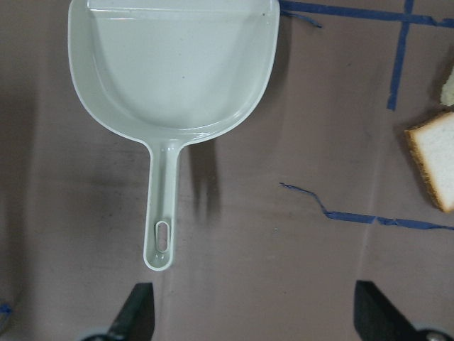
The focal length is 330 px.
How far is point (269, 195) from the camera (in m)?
0.411
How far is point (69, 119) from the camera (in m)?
0.409
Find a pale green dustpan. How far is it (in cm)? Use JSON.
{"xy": [169, 72], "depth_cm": 39.3}
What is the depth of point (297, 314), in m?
0.432
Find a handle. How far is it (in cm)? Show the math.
Pixel: (161, 206)
Opposite edges: (160, 270), (163, 143)
Apparent size = sqrt((163 - 160)^2 + (270 - 143)^2) = 127 px
True size ≈ 12.8 cm
Depth = focal length * true size / apparent size = 330 * 12.8 / 127 = 33.3 cm
